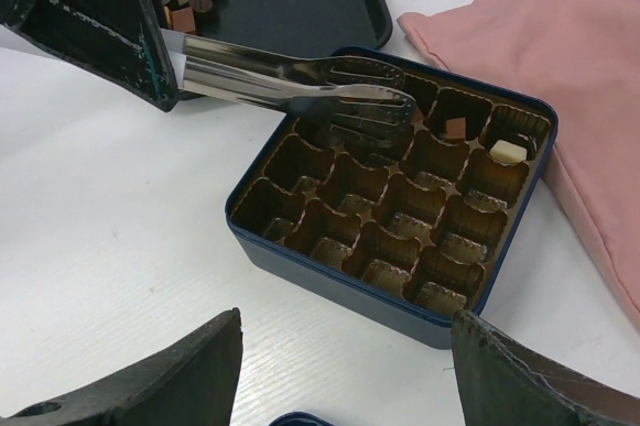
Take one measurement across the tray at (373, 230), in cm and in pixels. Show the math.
True size ≈ 18.4 cm
Opposite edges: (275, 132), (513, 235)
Apparent size = √((513 − 275)² + (235 − 132)²) = 259 px
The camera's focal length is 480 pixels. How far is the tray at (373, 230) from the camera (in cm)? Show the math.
Depth = focal length × true size / apparent size = 480 × 18.4 / 259 = 34.1 cm
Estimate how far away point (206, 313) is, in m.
0.352
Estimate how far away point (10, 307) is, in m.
0.368
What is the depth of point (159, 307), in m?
0.358
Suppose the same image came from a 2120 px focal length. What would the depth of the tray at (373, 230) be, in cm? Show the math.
Depth = focal length × true size / apparent size = 2120 × 18.4 / 259 = 150.6 cm
